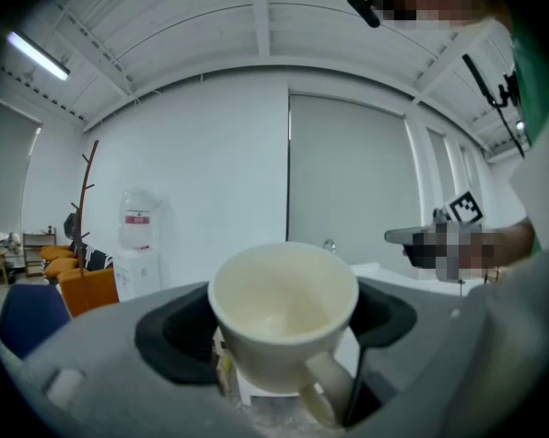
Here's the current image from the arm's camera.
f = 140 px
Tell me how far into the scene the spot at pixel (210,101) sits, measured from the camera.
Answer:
101.6 cm
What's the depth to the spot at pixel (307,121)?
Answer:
115.6 cm
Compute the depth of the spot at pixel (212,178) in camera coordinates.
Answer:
98.1 cm
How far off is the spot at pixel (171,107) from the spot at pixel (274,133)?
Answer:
121.0 cm
